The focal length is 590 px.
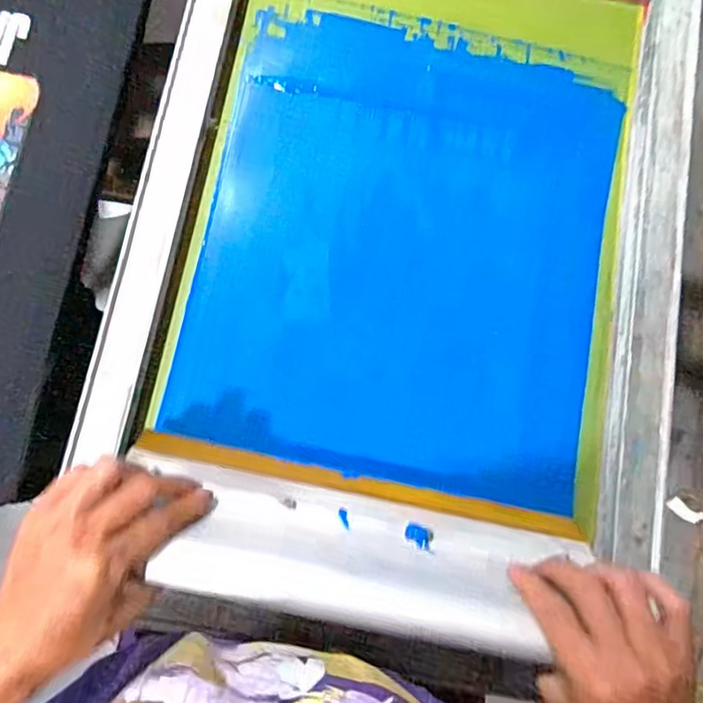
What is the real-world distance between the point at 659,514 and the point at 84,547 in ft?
1.396

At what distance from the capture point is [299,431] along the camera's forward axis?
522 millimetres

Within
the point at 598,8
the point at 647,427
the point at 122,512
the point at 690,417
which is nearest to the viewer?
the point at 122,512

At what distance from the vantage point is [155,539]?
365 mm

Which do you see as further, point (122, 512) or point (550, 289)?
point (550, 289)

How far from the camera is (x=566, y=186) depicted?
0.545 meters

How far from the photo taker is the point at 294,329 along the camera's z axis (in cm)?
52.9

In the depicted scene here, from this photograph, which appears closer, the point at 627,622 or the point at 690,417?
the point at 627,622

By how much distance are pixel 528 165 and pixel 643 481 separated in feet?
0.952

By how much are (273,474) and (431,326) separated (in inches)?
7.53

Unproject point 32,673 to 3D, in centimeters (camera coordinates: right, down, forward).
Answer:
(-18.0, 18.0, 34.3)

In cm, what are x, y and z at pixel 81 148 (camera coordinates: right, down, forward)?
(-25.7, -19.3, 53.8)

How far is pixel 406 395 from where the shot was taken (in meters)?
0.534

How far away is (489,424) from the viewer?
0.528 meters

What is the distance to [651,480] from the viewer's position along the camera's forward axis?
0.499 meters

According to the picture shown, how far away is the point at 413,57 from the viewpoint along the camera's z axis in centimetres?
55.3

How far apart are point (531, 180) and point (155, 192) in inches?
13.42

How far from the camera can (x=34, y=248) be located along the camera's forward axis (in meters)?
0.521

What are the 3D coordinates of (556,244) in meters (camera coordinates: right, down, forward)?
(0.184, -0.097, 0.536)

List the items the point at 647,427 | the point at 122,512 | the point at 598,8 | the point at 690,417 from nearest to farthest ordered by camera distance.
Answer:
the point at 122,512 < the point at 647,427 < the point at 598,8 < the point at 690,417

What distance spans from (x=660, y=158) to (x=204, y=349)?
439mm

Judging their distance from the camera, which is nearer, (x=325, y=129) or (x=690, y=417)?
(x=325, y=129)

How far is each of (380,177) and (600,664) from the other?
1.311 feet
